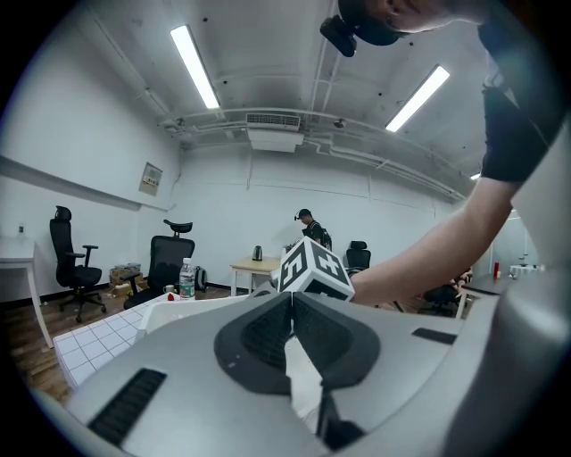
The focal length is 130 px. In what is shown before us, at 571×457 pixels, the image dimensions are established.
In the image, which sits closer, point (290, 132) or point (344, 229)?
point (290, 132)

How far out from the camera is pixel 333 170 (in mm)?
2740

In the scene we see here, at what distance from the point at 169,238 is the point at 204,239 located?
1.380 m

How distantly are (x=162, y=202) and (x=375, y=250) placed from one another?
4.760 m

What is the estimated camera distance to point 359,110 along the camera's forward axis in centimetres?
190.4

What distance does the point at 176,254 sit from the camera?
119.7 centimetres

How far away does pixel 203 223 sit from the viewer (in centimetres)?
256.3

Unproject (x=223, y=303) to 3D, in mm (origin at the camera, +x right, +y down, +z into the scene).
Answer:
(-135, 162, 251)

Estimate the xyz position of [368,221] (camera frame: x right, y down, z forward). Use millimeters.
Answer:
(1803, -119, 2693)

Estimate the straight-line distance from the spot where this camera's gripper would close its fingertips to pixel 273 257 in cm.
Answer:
250.9

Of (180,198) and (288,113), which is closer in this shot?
(288,113)

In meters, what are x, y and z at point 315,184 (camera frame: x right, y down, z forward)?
(0.598, -0.896, 2.704)

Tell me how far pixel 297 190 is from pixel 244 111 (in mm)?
1915

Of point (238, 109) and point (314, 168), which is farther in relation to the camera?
point (314, 168)

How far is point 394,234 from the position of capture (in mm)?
2696

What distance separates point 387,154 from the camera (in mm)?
2609

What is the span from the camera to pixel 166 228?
2.446 meters

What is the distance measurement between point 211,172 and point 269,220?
5.651 feet

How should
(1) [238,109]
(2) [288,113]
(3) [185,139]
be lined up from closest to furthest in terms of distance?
(1) [238,109], (2) [288,113], (3) [185,139]

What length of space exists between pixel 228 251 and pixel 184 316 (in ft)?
8.402

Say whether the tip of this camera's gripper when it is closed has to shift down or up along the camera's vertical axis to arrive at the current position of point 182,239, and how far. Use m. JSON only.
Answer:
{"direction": "down", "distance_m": 0.085}

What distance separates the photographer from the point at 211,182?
2.632 meters

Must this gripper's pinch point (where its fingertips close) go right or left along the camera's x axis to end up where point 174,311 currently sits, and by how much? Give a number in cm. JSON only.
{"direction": "left", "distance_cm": 21.7}

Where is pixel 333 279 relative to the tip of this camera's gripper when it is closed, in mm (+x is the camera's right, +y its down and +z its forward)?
(38, -1, 15)

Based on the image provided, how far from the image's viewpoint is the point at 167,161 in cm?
216.7

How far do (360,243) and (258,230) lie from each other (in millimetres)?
2095

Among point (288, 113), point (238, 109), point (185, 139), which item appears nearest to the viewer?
point (238, 109)
